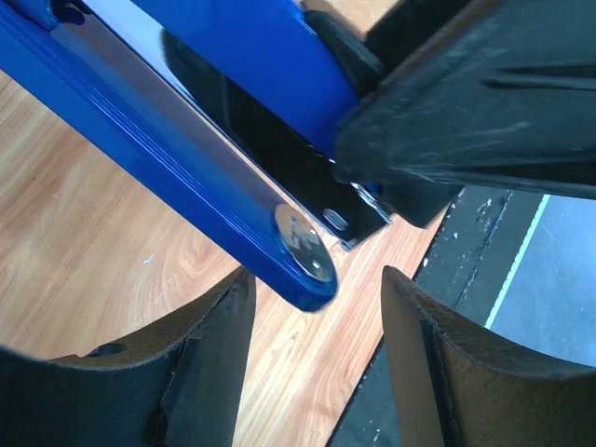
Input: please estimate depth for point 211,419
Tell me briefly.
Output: I'd say 0.090 meters.
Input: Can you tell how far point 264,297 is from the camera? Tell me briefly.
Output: That's 0.278 meters.
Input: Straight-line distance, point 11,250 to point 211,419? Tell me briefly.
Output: Looks like 0.170 meters.
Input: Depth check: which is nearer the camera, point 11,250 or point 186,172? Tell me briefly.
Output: Should be point 186,172.
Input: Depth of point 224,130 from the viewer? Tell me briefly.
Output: Its depth is about 0.106 meters.
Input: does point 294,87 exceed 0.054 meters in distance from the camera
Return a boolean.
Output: true
